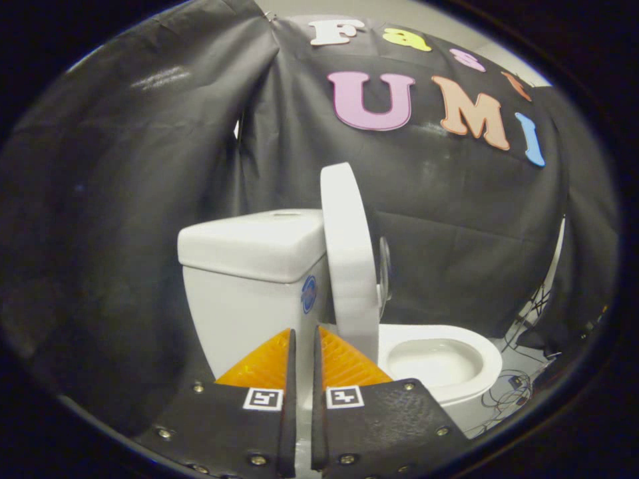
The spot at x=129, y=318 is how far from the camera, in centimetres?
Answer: 35.0 centimetres
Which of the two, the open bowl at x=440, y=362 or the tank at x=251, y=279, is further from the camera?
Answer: The open bowl
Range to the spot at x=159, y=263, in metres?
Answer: 0.423 metres
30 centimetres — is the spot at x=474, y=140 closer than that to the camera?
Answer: No
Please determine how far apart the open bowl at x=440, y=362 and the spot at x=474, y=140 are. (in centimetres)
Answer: 88.5 centimetres
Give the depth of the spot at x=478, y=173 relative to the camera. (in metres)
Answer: 0.634 metres
